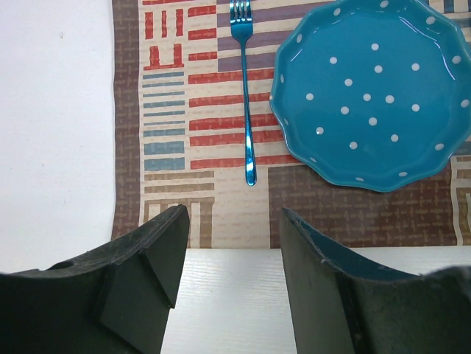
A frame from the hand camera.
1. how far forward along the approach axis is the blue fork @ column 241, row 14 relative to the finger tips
25.0 cm.
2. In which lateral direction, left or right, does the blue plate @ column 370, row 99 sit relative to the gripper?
Right.
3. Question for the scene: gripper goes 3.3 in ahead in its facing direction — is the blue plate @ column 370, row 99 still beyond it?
Yes.
